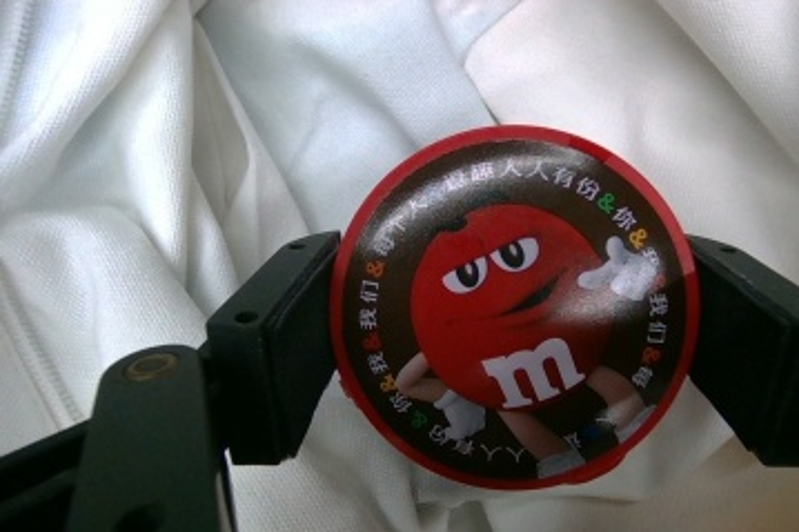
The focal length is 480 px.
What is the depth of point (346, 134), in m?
0.163
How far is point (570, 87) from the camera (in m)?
0.153
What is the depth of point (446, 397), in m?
0.074
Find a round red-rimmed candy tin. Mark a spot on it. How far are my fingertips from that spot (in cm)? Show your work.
Where the fingertips would meet: at (515, 292), depth: about 11.2 cm
Round red-rimmed candy tin: at (515, 283), depth: about 7.2 cm
Ahead = object depth - fingertip depth = 7.2 - 11.2 = -4.0 cm
Right of the fingertips: about -0.4 cm
Down from the fingertips: about -0.4 cm
Straight-line distance = sqrt(ahead^2 + right^2 + down^2) = sqrt((-4.0)^2 + (-0.4)^2 + (-0.4)^2) = 4.0 cm
